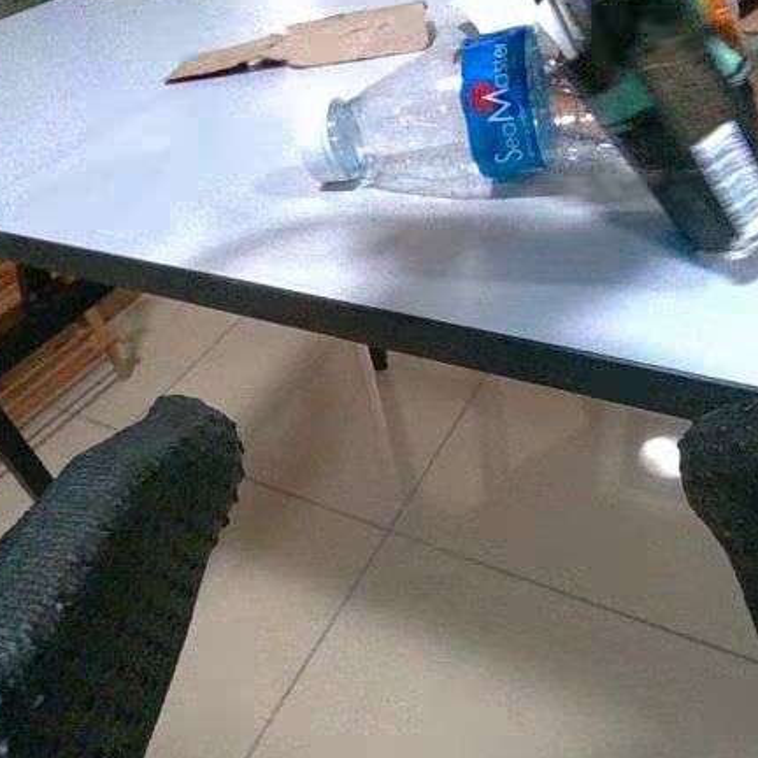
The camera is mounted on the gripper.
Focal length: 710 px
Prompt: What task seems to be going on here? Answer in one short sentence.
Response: The gripper seems to be clearing or sorting discarded items on a table.

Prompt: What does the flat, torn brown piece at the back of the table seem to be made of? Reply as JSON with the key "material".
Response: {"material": "cardboard"}

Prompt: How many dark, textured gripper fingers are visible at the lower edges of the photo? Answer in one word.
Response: Two

Prompt: Could you tell me how long the blue label @ x=474, y=116 is in the real world?
Response: 4.8 cm.

